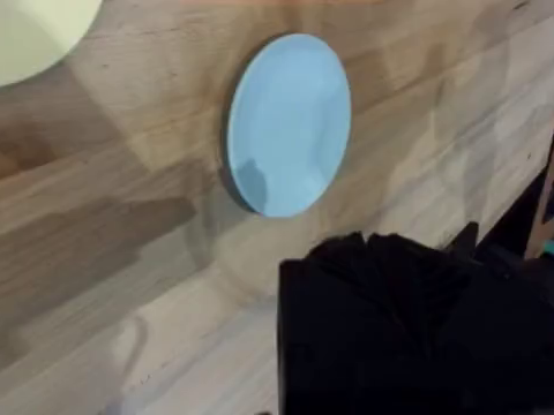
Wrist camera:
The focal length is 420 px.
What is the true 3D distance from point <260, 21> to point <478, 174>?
45.6 centimeters

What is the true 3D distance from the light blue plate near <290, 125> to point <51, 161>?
14.4 centimeters

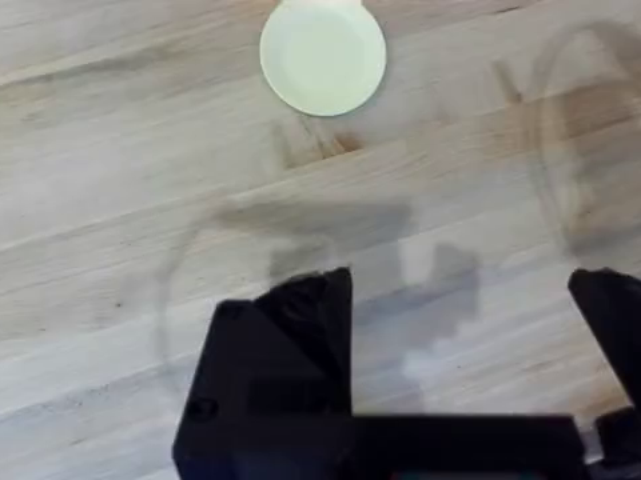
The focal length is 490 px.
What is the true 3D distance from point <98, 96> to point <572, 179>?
44.8 centimeters

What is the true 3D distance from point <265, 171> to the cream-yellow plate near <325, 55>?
12.0 centimeters

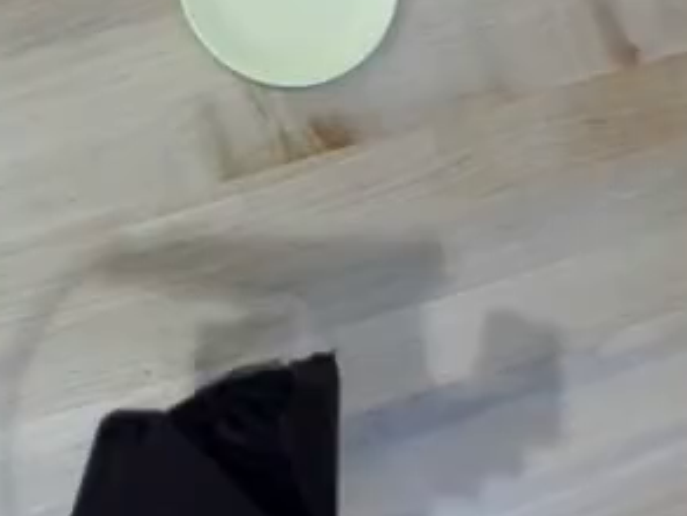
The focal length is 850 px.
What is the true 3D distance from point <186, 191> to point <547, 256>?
19.7 centimeters

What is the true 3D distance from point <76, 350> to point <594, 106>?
30.7 centimeters

